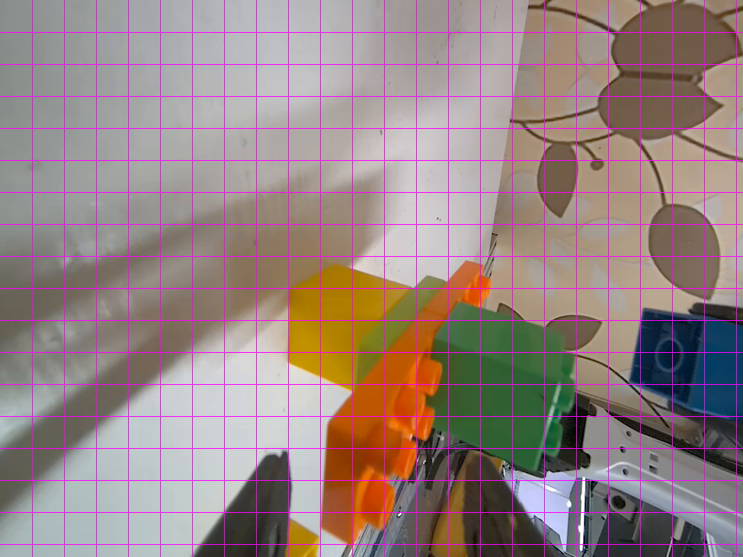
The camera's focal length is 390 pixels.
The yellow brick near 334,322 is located 0.06 meters from the end effector's fingertips.
